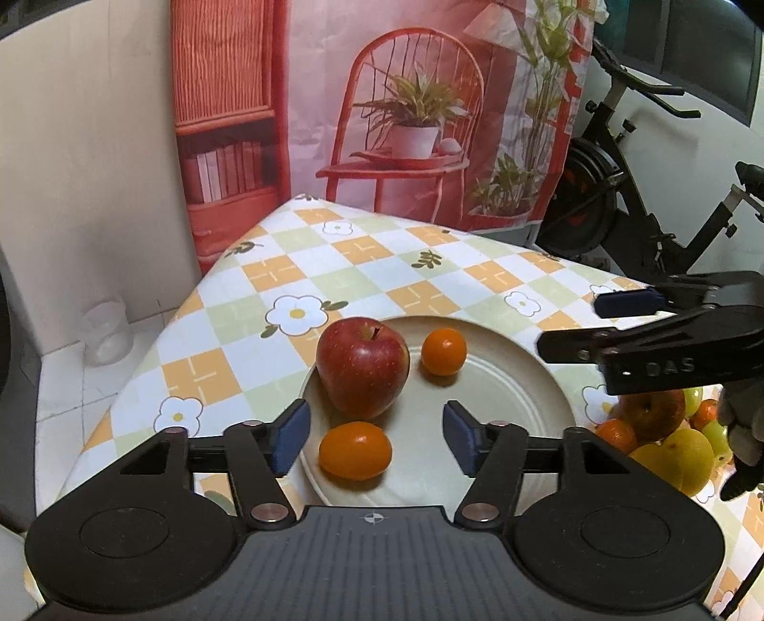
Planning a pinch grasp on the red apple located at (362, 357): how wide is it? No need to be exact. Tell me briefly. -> 6 centimeters, roughly.
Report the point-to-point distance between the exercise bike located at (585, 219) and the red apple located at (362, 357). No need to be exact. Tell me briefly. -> ~138 centimeters
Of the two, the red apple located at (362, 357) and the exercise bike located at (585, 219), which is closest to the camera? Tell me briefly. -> That would be the red apple.
